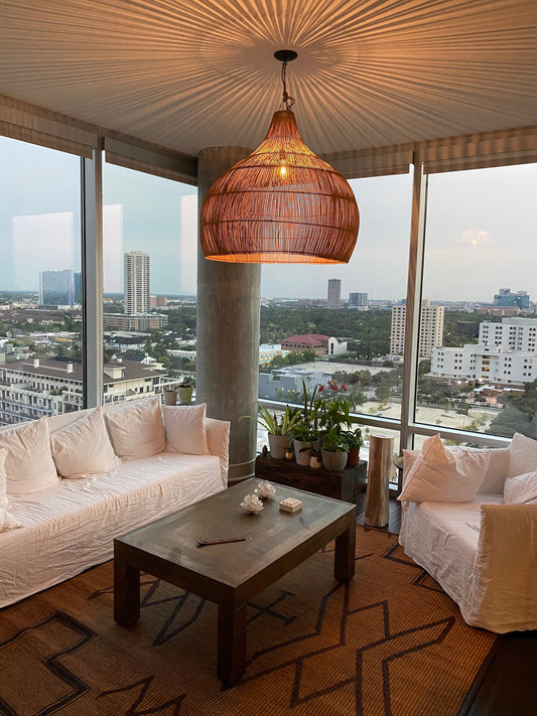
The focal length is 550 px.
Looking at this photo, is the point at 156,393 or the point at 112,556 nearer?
the point at 112,556

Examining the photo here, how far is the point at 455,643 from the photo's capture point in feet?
8.89

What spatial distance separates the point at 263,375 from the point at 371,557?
7.63 feet

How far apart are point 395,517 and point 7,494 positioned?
279 centimetres

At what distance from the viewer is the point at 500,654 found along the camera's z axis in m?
2.65

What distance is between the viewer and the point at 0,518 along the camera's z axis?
2.87m

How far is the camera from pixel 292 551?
275 cm

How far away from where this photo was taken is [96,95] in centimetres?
351

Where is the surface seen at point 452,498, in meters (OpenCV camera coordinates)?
(1.17, 0.89, 3.46)

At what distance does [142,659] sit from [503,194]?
397cm

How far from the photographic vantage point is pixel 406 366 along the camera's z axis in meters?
4.68

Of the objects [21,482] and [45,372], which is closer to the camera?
[21,482]

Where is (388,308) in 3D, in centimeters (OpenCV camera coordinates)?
(105, -43, 480)

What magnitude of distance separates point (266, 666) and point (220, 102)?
10.6ft

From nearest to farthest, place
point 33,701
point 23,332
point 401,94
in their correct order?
point 33,701 → point 401,94 → point 23,332

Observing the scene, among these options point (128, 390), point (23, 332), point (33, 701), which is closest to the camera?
point (33, 701)

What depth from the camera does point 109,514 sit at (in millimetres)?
3420

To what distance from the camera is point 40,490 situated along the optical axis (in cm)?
349

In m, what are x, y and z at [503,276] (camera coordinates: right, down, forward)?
(1.85, -0.64, 4.31)

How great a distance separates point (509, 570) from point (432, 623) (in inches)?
19.3

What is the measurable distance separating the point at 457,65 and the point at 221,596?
2896 mm

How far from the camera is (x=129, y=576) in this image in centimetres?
277

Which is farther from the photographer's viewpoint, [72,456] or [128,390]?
[128,390]
